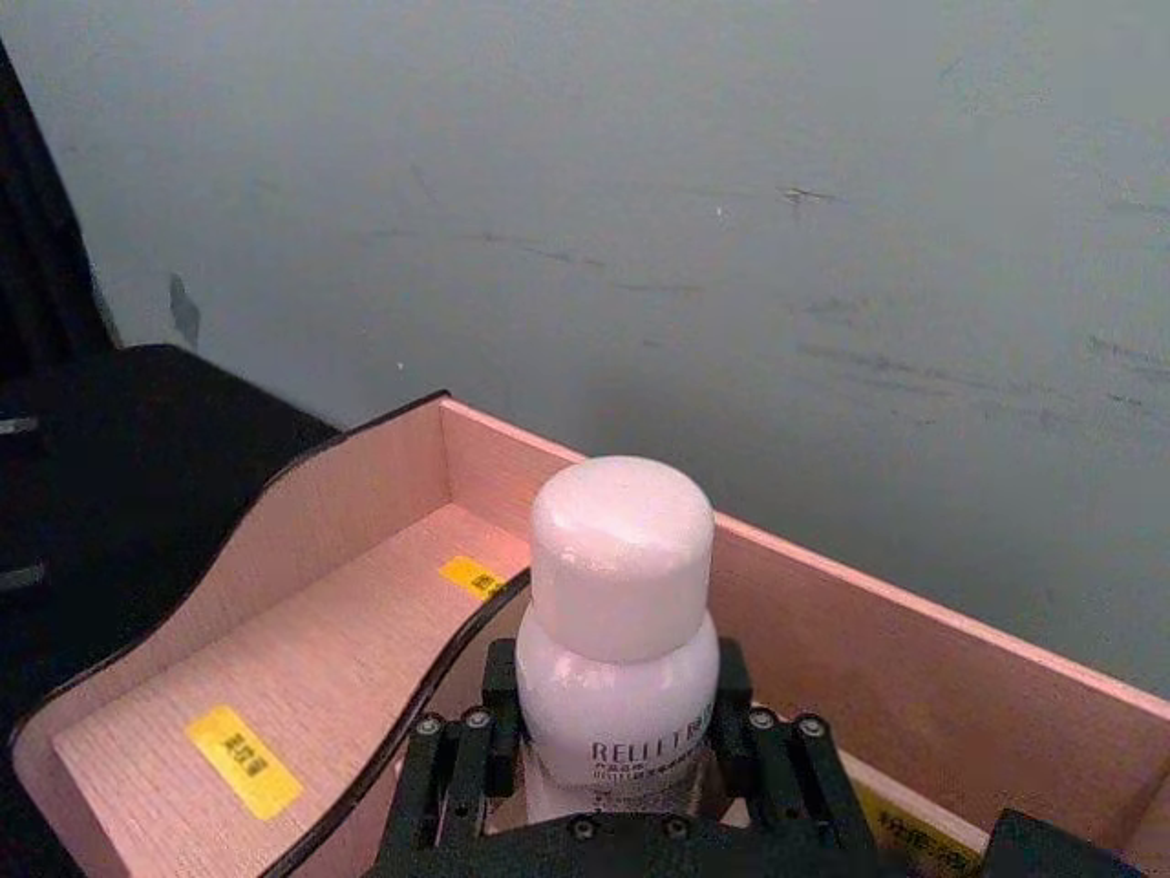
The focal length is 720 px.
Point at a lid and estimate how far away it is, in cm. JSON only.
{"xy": [624, 529], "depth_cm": 12.1}
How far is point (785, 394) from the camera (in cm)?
31.1
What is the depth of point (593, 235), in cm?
34.1
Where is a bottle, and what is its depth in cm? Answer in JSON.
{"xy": [615, 641], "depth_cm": 12.6}
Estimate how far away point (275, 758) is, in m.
0.22
